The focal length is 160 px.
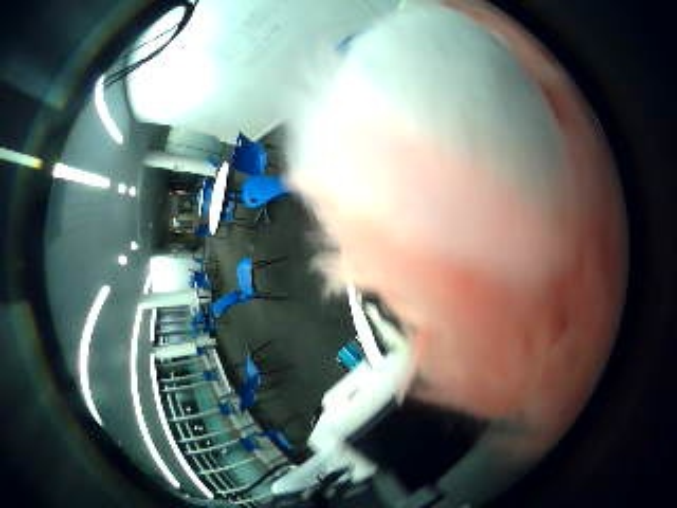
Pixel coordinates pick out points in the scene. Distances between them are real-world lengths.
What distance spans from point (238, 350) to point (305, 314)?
3065 millimetres

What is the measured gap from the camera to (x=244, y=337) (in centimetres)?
282.3

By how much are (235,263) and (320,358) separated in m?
2.694

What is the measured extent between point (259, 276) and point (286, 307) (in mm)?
832

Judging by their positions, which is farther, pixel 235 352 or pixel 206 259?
pixel 206 259

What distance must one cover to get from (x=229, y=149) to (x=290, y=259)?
4130mm

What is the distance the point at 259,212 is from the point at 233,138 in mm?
2484

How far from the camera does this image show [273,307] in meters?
2.102

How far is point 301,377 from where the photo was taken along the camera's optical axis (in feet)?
5.635

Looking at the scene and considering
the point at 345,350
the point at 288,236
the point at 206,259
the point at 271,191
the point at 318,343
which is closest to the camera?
the point at 345,350

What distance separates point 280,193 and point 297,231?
4.048ft

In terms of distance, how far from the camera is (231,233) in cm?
341.3

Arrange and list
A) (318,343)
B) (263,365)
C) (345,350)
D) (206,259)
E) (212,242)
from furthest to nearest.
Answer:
(206,259) → (212,242) → (263,365) → (318,343) → (345,350)

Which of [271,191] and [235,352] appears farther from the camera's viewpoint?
[235,352]

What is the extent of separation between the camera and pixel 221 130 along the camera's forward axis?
8.229 ft

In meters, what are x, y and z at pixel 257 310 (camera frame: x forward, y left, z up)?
(2.432, 1.339, -1.024)

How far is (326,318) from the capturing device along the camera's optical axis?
1523 mm

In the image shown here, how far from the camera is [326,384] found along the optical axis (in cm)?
146.9

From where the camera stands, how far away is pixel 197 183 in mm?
4648

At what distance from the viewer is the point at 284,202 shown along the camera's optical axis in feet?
6.818

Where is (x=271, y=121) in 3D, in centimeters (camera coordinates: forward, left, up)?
(236.9, 121.9, 243.1)

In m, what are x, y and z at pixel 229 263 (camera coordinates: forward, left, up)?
(3.384, 2.560, -0.332)
